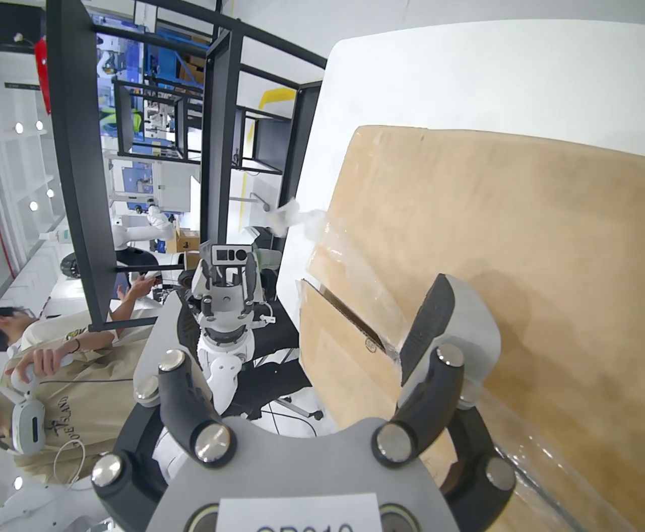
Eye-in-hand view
point (426, 77) observed depth: 29.6 cm
point (72, 272) depth value: 124.7 cm
camera-to-point (389, 367) distance: 16.1 cm
